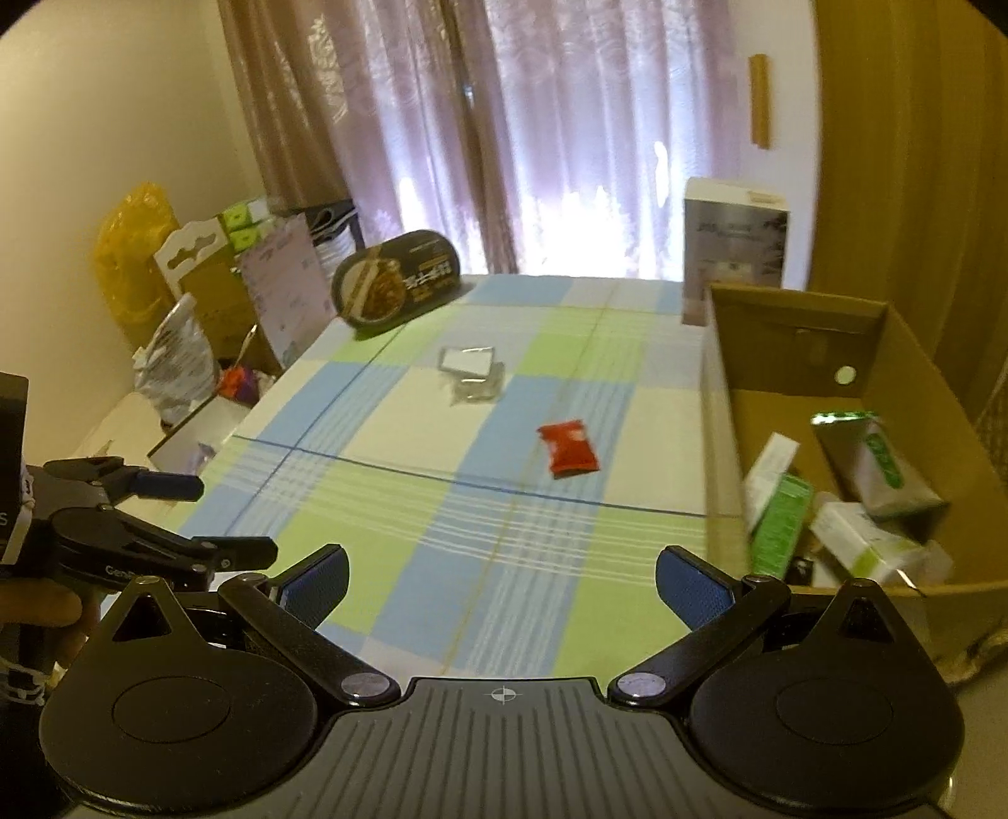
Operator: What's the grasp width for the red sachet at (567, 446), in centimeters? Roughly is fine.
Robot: 4
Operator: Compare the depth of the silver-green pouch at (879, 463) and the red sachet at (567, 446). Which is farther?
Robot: red sachet
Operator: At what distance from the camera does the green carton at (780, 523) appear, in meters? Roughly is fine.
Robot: 0.29
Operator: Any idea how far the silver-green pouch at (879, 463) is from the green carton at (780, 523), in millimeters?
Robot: 118
